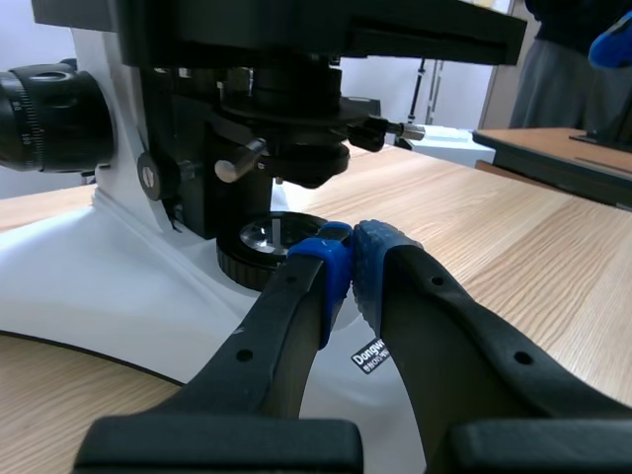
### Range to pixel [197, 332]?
Roughly 17.2 cm.

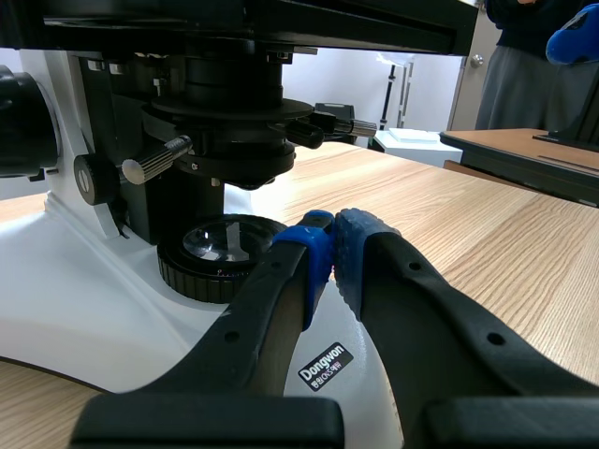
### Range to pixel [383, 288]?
Roughly 11.4 cm.

